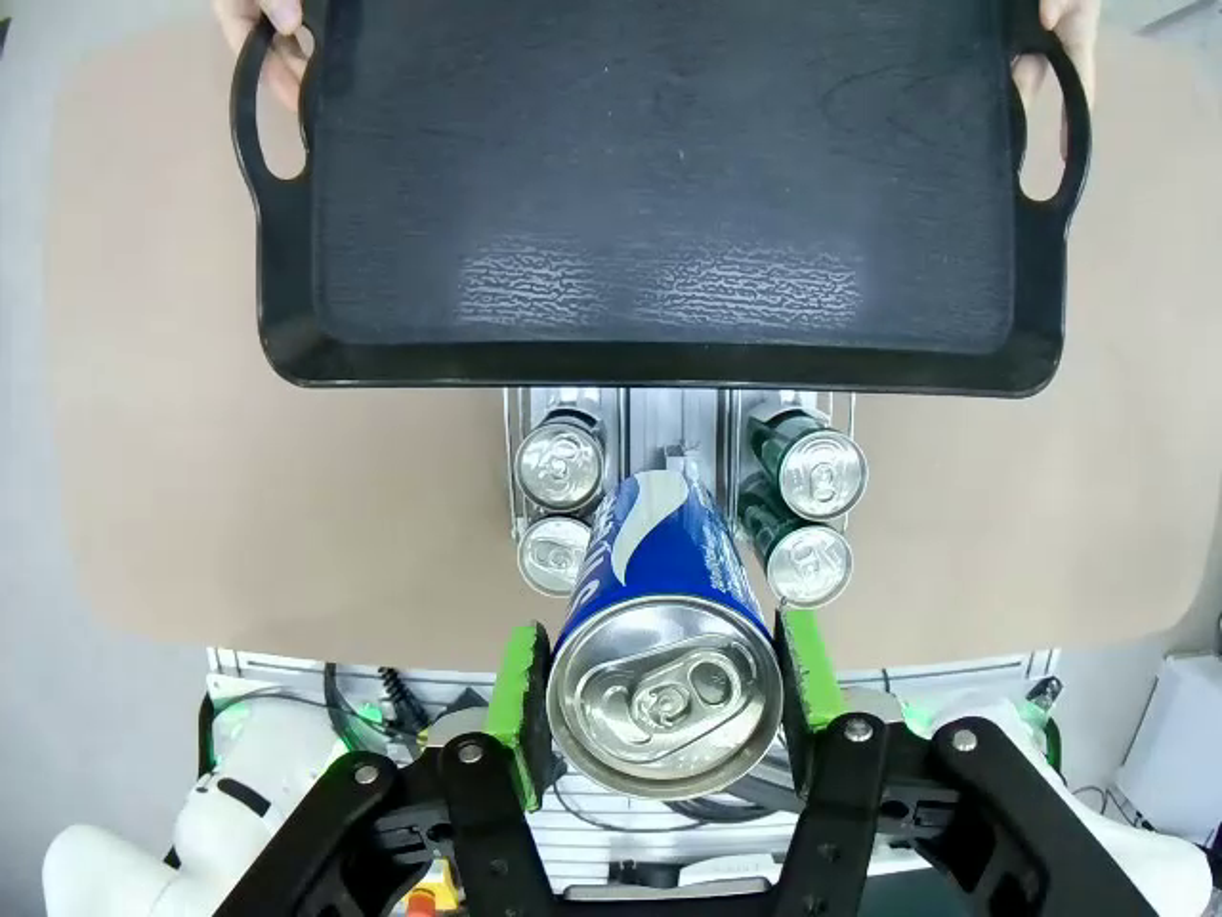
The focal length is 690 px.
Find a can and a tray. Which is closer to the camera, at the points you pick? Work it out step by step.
Can: pixel (554, 545), depth ≈ 40.4 cm
Tray: pixel (548, 191), depth ≈ 30.1 cm
Depths: 30.1 < 40.4
Closer: tray
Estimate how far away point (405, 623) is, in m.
0.557
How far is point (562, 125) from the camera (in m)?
0.292
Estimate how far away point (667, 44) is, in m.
0.279
